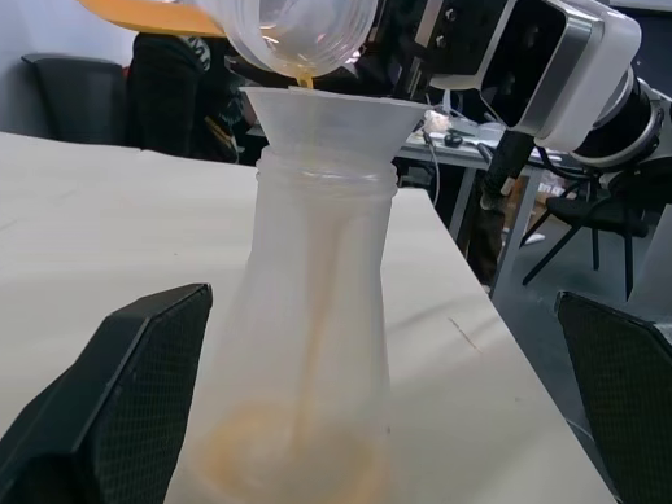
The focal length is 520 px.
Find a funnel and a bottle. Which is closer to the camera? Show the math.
Funnel: pixel (304, 121), depth ≈ 13.1 cm
Bottle: pixel (289, 461), depth ≈ 19.9 cm
Compare the depths: 13.1 < 19.9
Closer to the camera: funnel
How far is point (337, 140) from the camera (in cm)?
13.4
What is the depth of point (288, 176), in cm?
14.0
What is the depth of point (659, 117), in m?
0.322
